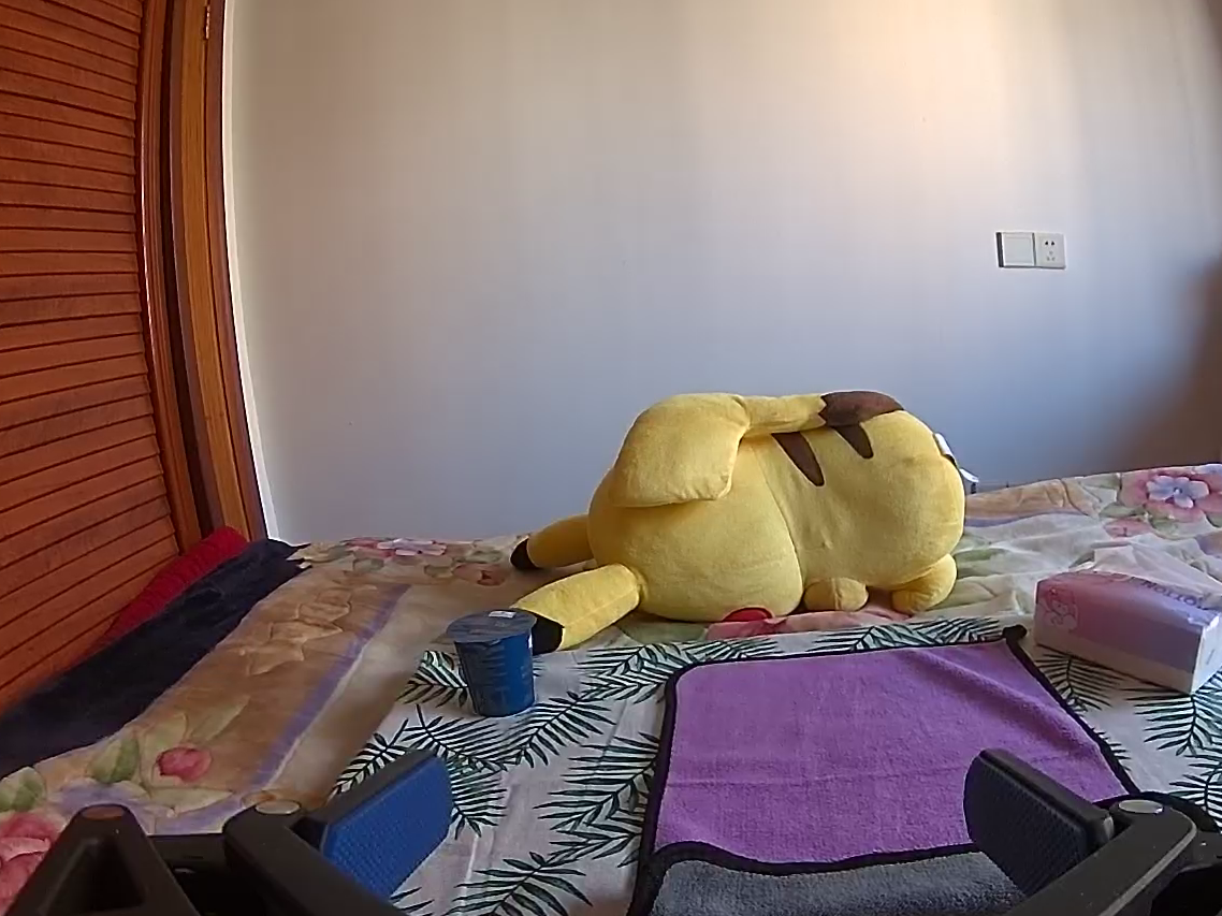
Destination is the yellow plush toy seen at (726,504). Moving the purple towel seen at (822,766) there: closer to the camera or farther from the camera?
Farther
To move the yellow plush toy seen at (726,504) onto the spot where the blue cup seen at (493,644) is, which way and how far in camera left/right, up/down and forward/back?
Left by 16.1 cm, down by 11.0 cm and back by 18.4 cm
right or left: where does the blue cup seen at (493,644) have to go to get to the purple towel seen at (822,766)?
Right
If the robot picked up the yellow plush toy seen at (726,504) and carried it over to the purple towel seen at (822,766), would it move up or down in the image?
Down
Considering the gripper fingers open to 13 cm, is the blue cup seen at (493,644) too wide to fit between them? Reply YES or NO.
NO
